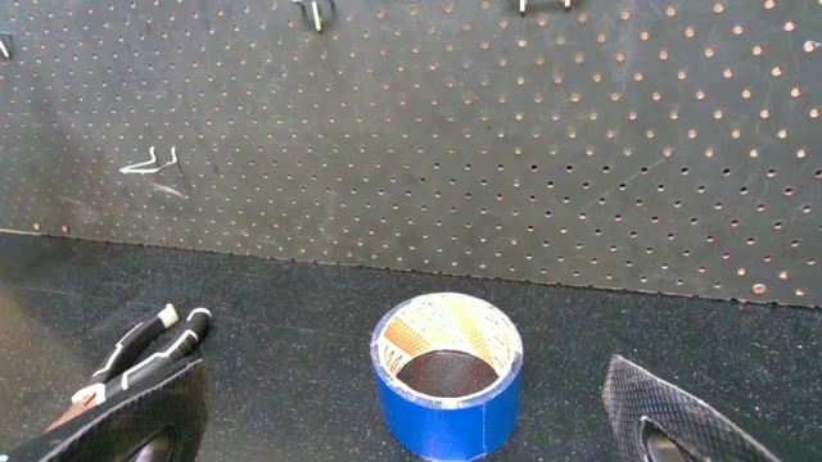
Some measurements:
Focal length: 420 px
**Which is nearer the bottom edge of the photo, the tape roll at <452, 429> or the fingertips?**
the tape roll at <452, 429>

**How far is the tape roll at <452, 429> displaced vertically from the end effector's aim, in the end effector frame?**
down by 12.3 centimeters

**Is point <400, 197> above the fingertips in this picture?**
yes

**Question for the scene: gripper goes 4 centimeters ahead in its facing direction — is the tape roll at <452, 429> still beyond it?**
yes

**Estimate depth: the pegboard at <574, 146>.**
31.9 centimeters

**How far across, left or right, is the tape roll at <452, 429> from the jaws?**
right by 2.2 centimeters

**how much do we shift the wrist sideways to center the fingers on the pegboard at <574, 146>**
right by 12.1 centimeters

